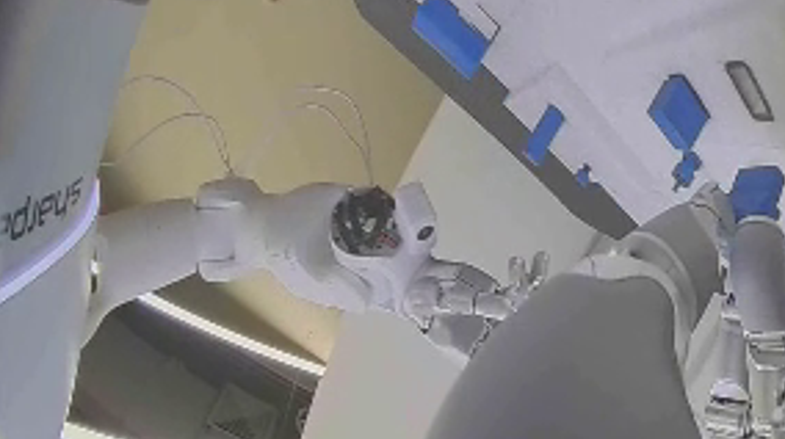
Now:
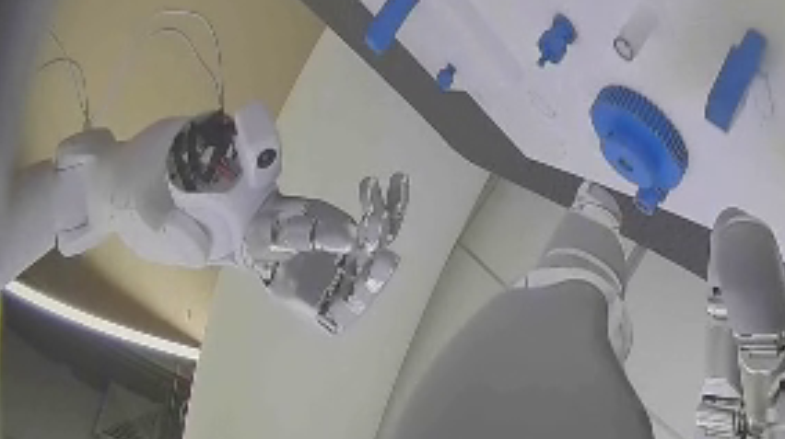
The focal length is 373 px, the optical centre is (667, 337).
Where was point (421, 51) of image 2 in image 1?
[567, 157]
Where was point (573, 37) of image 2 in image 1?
[700, 167]
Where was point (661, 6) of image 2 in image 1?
[775, 166]
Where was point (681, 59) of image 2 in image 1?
out of view
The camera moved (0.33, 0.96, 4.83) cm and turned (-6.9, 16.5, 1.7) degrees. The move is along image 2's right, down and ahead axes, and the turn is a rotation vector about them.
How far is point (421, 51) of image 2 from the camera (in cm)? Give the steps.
Same point in image 1: (567, 157)
Lens distortion: too large to triangulate
Depth by eye ≈ 23.5 cm
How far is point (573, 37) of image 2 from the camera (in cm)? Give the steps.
Same point in image 1: (700, 167)
Lens distortion: too large to triangulate
Depth by eye ≈ 15.0 cm
